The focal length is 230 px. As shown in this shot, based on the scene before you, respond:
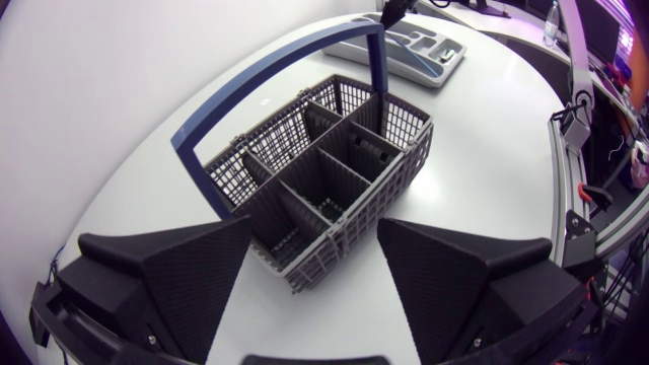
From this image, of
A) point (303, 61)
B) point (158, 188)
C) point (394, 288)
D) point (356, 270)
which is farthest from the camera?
point (303, 61)

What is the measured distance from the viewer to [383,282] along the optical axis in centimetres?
23.6

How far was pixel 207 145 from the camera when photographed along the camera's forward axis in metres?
0.43

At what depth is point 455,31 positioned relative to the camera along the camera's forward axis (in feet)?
2.09

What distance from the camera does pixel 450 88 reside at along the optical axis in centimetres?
42.6

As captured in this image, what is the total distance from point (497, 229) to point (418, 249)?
0.28 m

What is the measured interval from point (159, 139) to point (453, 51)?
84.3cm

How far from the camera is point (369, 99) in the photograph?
25.7cm

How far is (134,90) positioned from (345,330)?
2.204ft

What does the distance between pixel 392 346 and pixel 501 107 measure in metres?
0.49

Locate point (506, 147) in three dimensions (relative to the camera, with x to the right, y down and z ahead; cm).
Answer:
(34.9, -3.3, 31.1)

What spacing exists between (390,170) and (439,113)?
273 mm

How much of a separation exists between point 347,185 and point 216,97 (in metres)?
0.15

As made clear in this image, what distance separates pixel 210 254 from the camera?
2.66 inches

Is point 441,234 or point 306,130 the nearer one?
point 441,234

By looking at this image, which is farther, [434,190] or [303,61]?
[303,61]

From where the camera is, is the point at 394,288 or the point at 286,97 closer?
the point at 394,288

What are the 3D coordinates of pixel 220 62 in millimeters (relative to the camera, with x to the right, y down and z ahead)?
(-295, -322, 624)

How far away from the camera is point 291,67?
0.57 meters

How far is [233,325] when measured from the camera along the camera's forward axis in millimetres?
223

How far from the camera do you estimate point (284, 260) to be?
0.27m

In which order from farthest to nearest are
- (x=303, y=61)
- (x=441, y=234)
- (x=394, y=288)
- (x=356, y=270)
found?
(x=303, y=61), (x=356, y=270), (x=394, y=288), (x=441, y=234)

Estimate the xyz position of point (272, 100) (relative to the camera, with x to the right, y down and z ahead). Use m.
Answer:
(-0.094, -0.142, 0.485)
